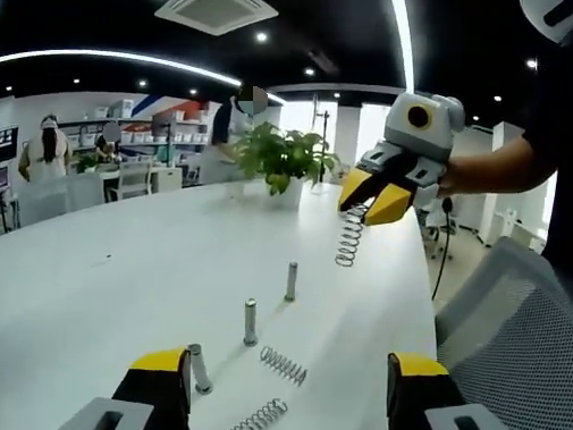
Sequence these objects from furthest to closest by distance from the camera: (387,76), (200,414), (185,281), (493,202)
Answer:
1. (387,76)
2. (493,202)
3. (185,281)
4. (200,414)

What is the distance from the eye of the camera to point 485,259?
25.5 cm

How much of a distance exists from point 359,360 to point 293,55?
4717mm

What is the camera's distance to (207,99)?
5181 millimetres

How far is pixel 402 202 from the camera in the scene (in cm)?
17.5

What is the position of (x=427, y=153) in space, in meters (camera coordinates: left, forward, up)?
(-0.148, 0.219, 0.070)

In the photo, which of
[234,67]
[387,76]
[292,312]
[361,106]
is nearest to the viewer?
[292,312]

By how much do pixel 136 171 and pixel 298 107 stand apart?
13.978 ft

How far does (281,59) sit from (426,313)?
4.847 metres

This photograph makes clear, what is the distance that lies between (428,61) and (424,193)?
415.1 cm

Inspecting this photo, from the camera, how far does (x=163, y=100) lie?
4592mm

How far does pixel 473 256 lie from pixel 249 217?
12.094 ft

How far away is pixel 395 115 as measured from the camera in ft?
0.734

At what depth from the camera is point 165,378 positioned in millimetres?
70

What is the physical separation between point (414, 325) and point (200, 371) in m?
0.283

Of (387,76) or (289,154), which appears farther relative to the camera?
(387,76)

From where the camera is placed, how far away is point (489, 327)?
0.193 metres

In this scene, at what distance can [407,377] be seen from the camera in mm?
71

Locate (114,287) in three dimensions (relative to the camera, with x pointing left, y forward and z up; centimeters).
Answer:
(27.9, 29.9, -10.6)

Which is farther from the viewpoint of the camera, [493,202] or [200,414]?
[493,202]

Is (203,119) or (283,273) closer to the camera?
(283,273)

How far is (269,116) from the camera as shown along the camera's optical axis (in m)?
5.677

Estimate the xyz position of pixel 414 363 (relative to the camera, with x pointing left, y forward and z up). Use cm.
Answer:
(-5.6, 7.9, -6.3)
